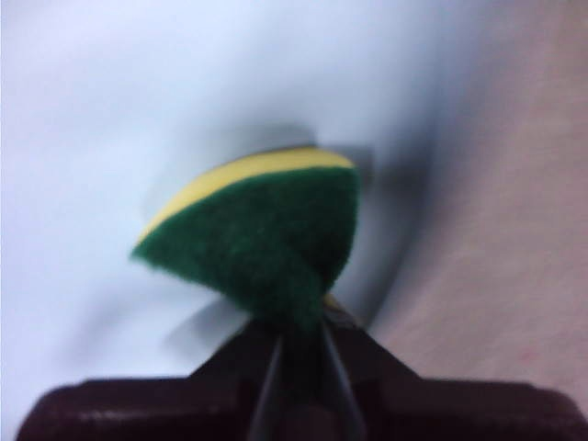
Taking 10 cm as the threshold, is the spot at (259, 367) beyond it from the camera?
no
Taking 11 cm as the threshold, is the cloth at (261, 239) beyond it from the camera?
yes
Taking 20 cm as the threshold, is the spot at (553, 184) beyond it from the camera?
yes
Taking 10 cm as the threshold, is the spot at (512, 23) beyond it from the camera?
yes
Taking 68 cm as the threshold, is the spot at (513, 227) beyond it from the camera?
no
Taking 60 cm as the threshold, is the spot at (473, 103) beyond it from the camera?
no
